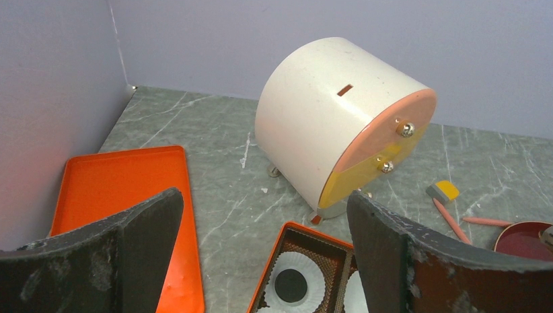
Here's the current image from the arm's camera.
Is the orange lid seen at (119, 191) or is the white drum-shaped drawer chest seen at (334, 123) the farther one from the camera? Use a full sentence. Seen from the camera, of the orange lid seen at (119, 191) and the white drum-shaped drawer chest seen at (334, 123) the further one is the orange lid.
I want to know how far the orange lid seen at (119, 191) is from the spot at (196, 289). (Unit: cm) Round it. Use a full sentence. The distance from the orange lid seen at (119, 191) to the spot at (196, 289) is 22 cm.
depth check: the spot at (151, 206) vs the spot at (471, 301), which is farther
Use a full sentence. In this photo, of the spot at (151, 206) and the spot at (471, 301), the more distant one is the spot at (151, 206).
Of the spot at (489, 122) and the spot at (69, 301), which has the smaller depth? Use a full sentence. Between the spot at (489, 122) and the spot at (69, 301), the one closer to the camera is the spot at (69, 301).
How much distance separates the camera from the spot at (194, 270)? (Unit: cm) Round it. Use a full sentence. The camera sees the spot at (194, 270) at a depth of 42 cm.
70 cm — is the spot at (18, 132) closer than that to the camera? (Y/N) Y
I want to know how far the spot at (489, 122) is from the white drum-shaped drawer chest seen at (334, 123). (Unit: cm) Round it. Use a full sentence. A string stretched from the spot at (489, 122) to the white drum-shaped drawer chest seen at (334, 123) would measure 63 cm.
